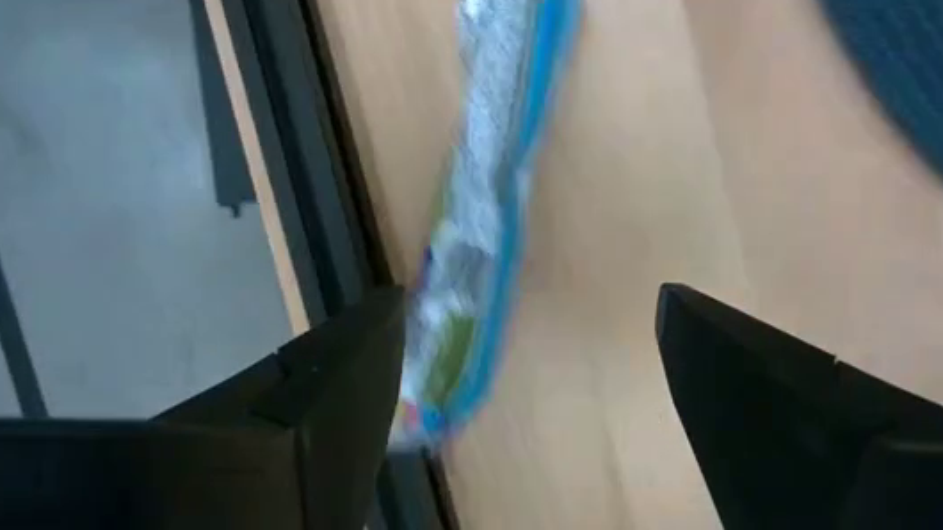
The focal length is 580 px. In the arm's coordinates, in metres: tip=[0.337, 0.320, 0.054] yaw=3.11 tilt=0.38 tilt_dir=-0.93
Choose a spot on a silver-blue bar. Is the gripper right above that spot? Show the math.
Silver-blue bar: at (486, 194)
Where the gripper would land: (549, 270)
Gap right in the image ≈ -0.013 m
Gap up in the image ≈ 0.023 m
Image right, in the arm's axes = (cos(yaw), sin(yaw)) = (cos(3.11), sin(3.11)) = (-1.000, 0.032)
Image up, in the arm's axes = (-sin(yaw), cos(yaw)) = (-0.032, -1.000)
Move = gap right × image right + gap up × image up = -0.013 × (-1.000, 0.032) + 0.023 × (-0.032, -1.000) = (0.012, -0.023) m
Target = tip + move = (0.337, 0.320) + (0.012, -0.023) = (0.349, 0.297) m
Length of the move = √(0.012² + (-0.023)²) = 0.026 m
Lined up (within 0.02 m)? 0.026 ≥ 0.02, so no
